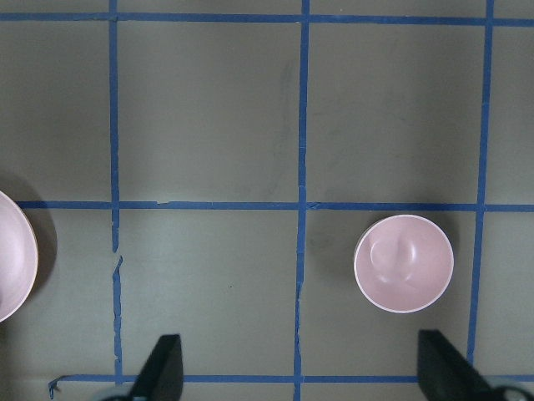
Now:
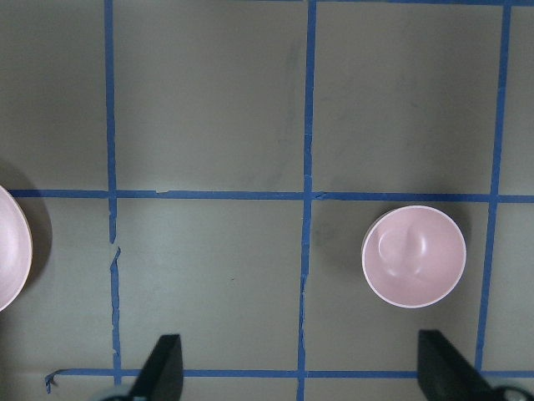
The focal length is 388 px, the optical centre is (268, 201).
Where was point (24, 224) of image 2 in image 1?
[31, 234]
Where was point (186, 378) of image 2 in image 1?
[186, 383]
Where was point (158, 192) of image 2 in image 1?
[159, 203]
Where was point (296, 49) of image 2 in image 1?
[290, 67]
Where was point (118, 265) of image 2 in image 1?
[121, 273]
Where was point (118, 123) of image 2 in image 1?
[121, 137]
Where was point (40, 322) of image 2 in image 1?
[44, 329]
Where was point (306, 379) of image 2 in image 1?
[302, 384]
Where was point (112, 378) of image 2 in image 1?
[113, 383]
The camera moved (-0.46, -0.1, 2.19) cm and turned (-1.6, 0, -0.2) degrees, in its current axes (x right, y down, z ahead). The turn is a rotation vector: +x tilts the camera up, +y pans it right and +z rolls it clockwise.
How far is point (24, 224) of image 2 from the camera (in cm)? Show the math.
Match in image 1: (31, 234)
Lens distortion: small
With the camera's turn undone = (31, 234) rotated by (1.6, 0, 0.2) degrees = (31, 222)
Parallax in x = 31 - 24 = 7 px, too small to triangulate
Depth by eye ≈ 45.7 cm
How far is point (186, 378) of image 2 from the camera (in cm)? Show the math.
Match in image 1: (186, 383)
Lens distortion: small
With the camera's turn undone = (186, 383) rotated by (1.6, 0, 0.2) degrees = (186, 370)
Parallax in y = 370 - 378 = -8 px, too small to triangulate
Depth by eye ≈ 51.0 cm
